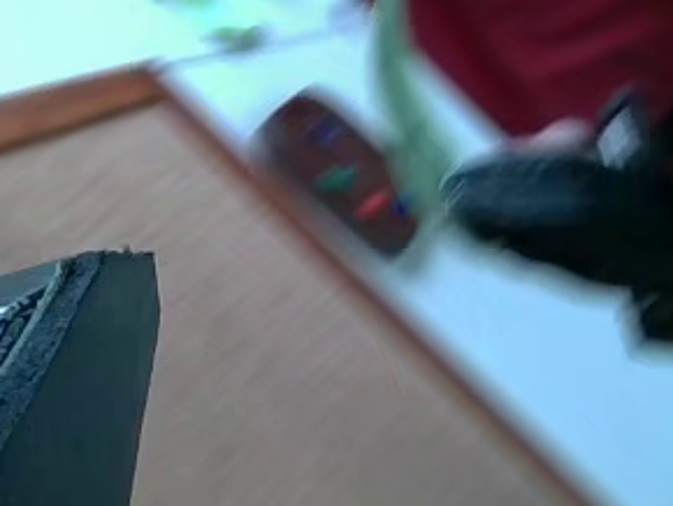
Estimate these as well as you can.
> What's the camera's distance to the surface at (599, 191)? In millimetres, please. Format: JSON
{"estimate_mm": 224}
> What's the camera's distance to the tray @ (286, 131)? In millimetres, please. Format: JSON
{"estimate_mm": 412}
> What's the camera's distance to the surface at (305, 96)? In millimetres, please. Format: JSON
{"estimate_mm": 465}
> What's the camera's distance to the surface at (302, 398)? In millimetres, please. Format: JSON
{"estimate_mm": 306}
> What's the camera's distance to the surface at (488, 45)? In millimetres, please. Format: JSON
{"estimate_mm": 828}
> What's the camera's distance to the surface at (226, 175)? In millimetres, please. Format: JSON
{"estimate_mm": 386}
